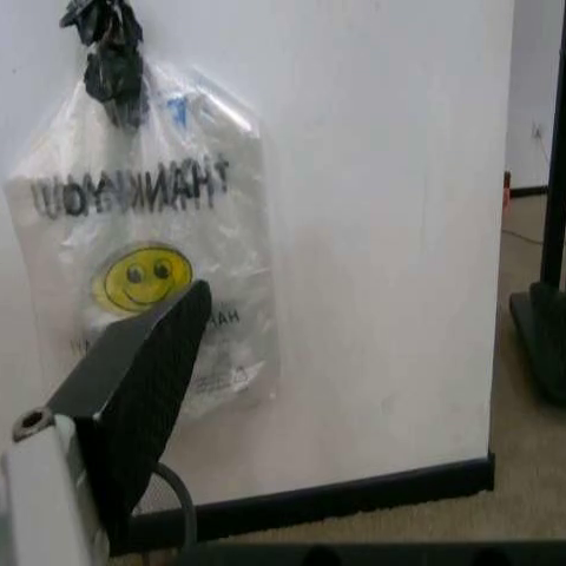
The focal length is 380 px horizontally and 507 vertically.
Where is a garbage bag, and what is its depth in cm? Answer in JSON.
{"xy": [150, 261], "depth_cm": 48.5}
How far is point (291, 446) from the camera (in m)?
0.613
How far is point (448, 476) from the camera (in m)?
0.658
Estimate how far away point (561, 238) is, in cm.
100.1
